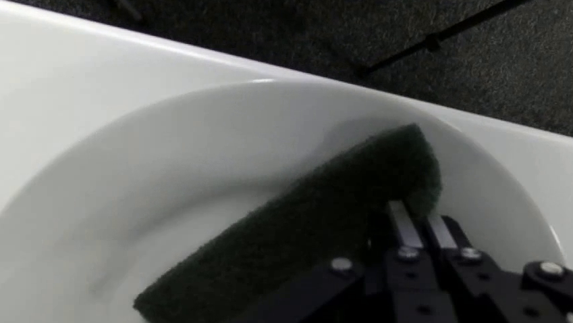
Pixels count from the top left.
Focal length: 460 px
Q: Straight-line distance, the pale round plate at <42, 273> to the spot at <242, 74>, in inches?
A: That's roughly 3.9 inches.
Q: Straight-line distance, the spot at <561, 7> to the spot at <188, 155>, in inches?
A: That's roughly 45.4 inches.
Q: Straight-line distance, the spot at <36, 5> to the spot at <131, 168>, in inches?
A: That's roughly 38.7 inches.
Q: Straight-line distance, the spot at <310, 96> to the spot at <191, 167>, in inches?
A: That's roughly 1.9 inches.
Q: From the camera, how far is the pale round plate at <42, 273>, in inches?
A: Approximately 6.4 inches.
